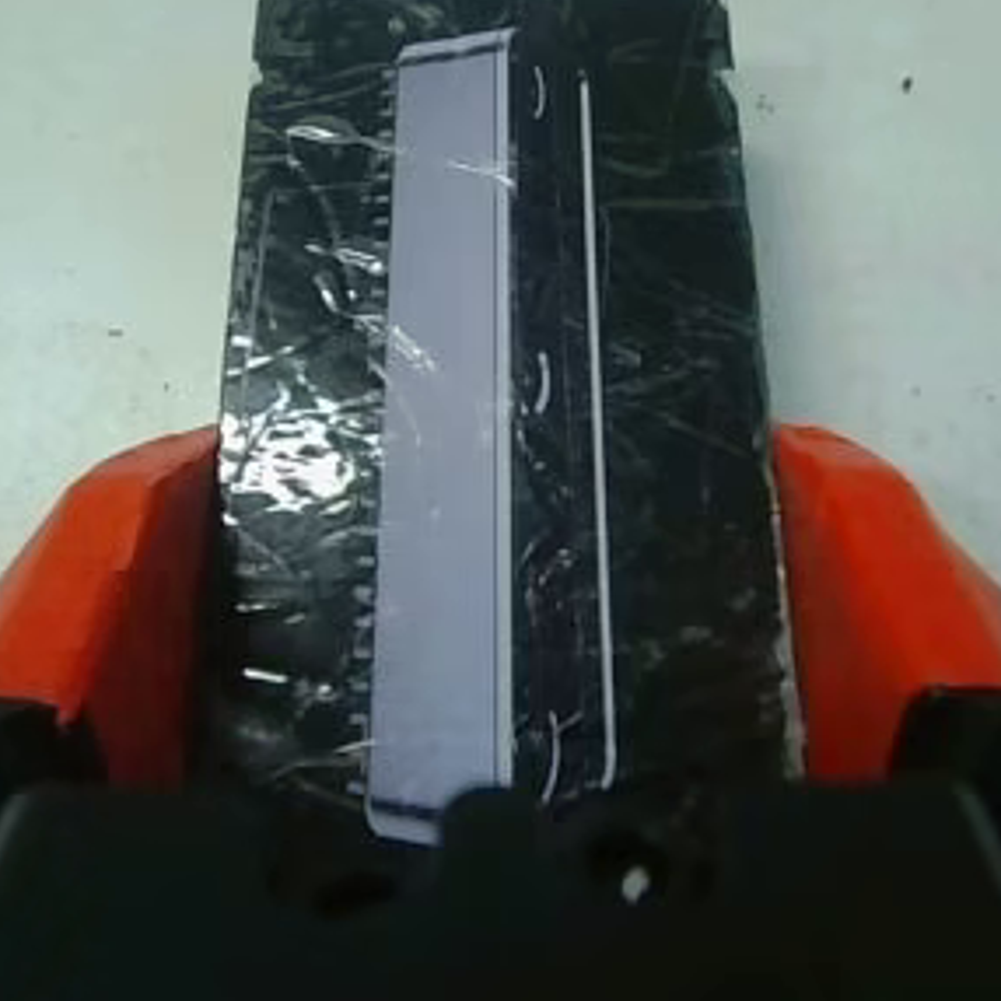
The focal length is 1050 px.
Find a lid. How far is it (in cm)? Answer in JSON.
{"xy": [484, 271], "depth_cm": 12.5}
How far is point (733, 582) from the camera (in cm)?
11.2
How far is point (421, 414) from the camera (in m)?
0.120
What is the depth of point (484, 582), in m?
0.113
